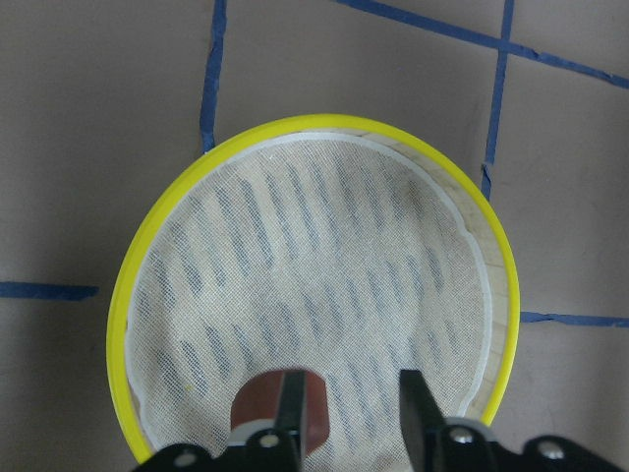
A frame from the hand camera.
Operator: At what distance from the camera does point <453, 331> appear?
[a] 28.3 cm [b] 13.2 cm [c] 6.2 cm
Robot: a
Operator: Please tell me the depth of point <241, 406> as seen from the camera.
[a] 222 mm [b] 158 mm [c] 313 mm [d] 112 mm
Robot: a
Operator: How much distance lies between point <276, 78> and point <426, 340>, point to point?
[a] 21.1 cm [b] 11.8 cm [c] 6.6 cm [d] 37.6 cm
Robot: a
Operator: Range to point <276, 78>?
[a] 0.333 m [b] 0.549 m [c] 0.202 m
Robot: a
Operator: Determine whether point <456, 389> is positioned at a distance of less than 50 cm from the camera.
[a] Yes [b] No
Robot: a
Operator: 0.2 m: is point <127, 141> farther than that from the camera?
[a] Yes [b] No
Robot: a
